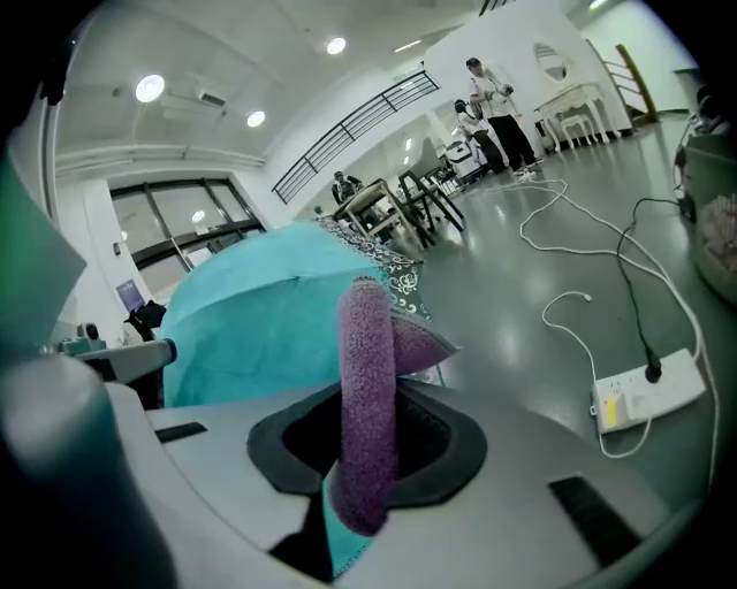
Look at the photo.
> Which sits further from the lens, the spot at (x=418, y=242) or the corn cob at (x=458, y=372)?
No corn cob visible.
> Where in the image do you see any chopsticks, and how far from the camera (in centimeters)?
No chopsticks visible.
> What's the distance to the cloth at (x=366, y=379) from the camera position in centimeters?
~7.9 centimetres.
